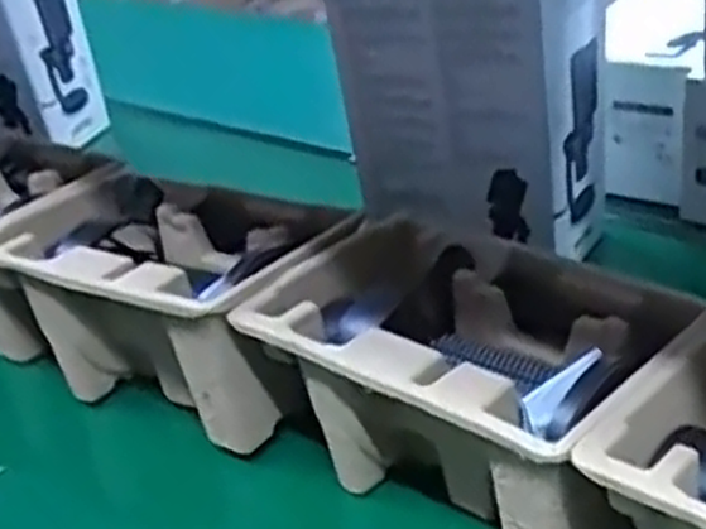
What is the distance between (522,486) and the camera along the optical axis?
1.440 ft

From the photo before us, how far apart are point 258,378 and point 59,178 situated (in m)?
0.274

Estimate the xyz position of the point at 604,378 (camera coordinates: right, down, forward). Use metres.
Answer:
(0.114, 0.051, 0.436)

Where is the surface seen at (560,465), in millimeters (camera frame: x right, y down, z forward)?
(86, 83, 397)

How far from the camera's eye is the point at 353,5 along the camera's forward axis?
2.196ft

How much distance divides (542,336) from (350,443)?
0.400ft

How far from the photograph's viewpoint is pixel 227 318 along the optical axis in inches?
21.40

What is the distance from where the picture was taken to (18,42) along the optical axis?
1037 millimetres

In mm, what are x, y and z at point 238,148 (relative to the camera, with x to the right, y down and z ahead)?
(-132, -134, 1244)

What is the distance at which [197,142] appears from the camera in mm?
1234

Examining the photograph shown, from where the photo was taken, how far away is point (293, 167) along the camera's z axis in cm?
125.4

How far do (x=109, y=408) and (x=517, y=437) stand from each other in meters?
0.367

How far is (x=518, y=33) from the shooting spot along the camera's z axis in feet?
2.171

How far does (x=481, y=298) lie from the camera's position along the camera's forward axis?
540 mm

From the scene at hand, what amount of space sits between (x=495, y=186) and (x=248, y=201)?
168 mm

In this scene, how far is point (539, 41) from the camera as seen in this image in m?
0.645

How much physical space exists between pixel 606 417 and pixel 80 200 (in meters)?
0.437

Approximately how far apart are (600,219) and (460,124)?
0.576ft
